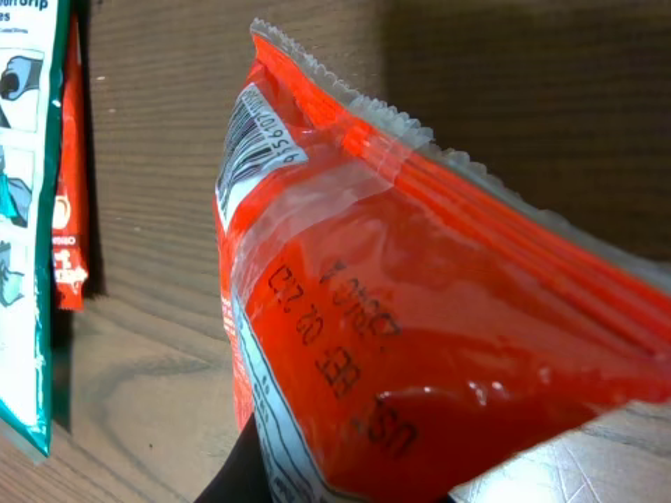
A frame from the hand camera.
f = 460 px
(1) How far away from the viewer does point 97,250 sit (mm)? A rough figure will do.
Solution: 223mm.
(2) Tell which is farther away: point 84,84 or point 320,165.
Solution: Point 84,84.
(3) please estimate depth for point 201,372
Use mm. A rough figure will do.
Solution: 198mm.
